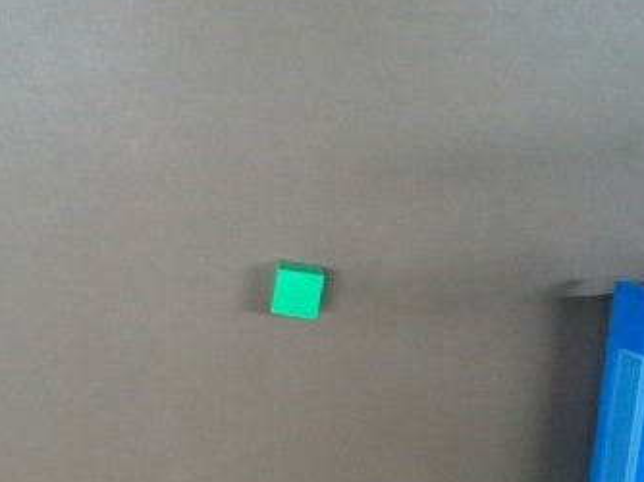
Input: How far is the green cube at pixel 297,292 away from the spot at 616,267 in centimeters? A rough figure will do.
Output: 25 centimeters.
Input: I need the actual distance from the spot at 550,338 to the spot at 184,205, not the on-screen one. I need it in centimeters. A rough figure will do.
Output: 31 centimeters.
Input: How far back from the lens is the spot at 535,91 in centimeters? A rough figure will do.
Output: 58 centimeters.
